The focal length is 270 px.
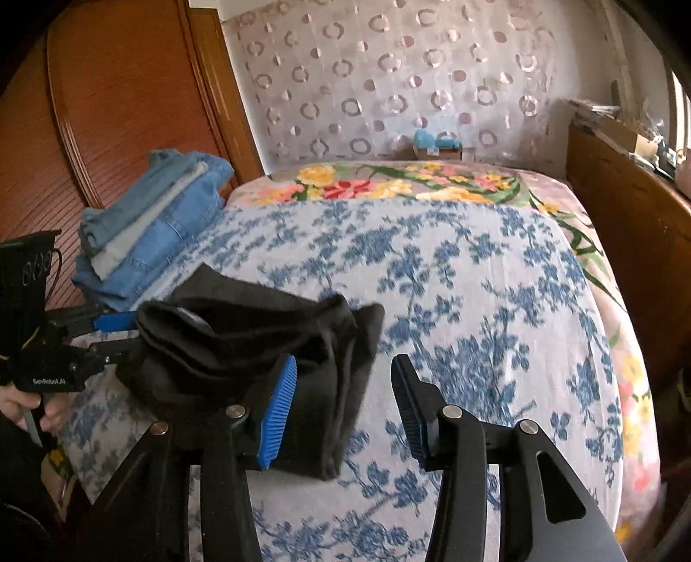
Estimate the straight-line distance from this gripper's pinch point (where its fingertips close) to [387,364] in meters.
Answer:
0.06

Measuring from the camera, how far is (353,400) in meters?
0.15

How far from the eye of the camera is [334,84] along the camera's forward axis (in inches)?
57.28

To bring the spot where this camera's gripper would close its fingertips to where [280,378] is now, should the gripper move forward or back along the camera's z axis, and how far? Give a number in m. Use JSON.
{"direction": "back", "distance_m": 0.032}

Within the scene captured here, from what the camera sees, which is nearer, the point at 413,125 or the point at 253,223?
the point at 253,223

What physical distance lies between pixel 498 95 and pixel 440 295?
6.062 feet

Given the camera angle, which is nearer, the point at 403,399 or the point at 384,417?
the point at 403,399

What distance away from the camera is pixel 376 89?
55.72 inches

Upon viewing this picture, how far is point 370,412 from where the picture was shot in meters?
0.15

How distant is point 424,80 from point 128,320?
1.95 metres

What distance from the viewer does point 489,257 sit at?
224mm

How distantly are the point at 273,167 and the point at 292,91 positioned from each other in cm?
72.1

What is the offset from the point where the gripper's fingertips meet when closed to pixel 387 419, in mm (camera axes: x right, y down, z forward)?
(26, 37, 18)

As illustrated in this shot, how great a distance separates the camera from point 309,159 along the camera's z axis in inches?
77.14

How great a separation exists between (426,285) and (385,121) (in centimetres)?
184.2

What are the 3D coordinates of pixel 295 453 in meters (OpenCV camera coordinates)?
(-0.026, 0.085, 0.126)

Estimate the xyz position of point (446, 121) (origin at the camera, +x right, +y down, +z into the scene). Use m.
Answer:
(0.711, -1.190, 1.438)

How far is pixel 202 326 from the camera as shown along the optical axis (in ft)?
0.55

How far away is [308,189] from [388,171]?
36.2 centimetres

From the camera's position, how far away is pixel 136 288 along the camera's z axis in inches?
11.02

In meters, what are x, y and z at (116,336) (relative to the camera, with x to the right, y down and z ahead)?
(-0.221, 0.039, 0.191)

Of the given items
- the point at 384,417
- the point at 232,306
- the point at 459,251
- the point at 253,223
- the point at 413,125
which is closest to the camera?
the point at 384,417

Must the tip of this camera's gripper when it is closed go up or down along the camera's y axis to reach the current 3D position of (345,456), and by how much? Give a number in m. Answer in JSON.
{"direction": "down", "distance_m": 0.055}

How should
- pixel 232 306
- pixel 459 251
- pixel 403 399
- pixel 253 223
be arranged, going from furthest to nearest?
pixel 253 223 → pixel 459 251 → pixel 232 306 → pixel 403 399

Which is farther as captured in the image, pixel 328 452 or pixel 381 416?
pixel 381 416

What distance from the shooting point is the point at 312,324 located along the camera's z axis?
160mm

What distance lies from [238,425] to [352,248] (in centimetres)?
22.6
